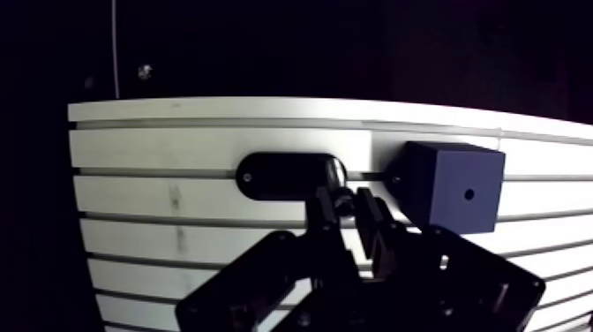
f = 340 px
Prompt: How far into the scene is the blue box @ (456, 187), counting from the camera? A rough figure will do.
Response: 26 cm

